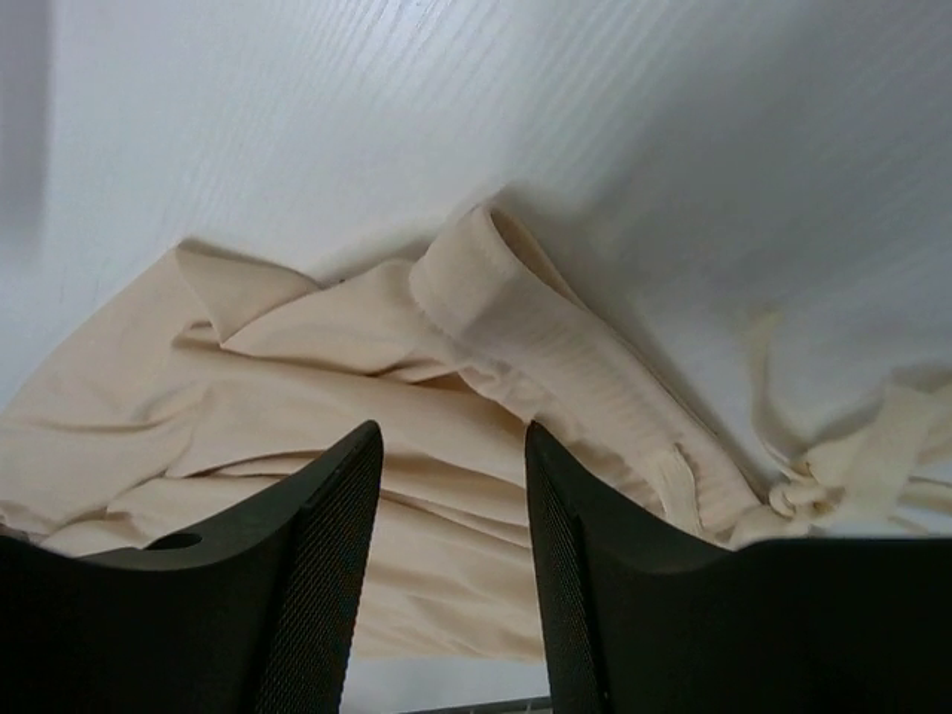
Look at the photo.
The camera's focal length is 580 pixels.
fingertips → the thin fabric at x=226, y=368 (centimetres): 13
